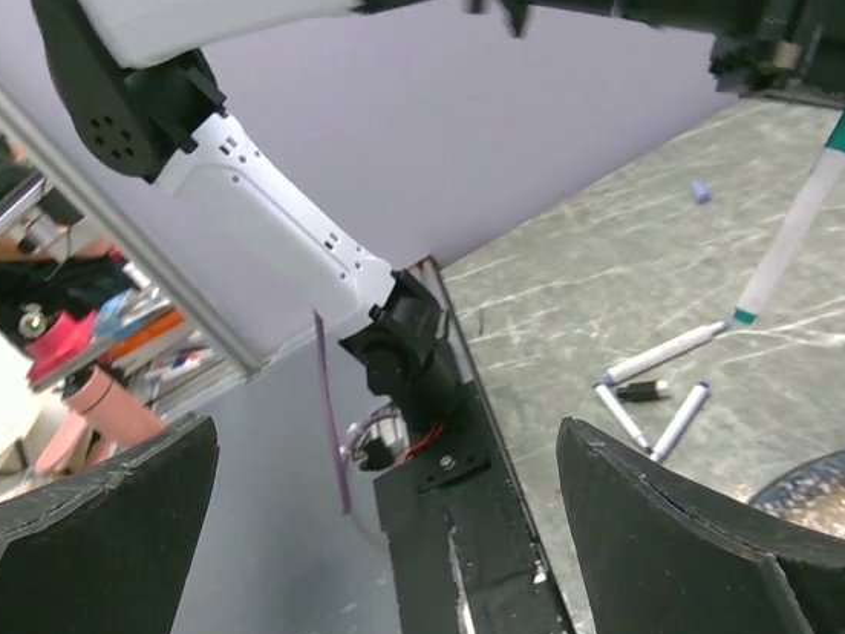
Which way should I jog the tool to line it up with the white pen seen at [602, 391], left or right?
right
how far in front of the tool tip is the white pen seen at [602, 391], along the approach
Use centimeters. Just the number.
22.8
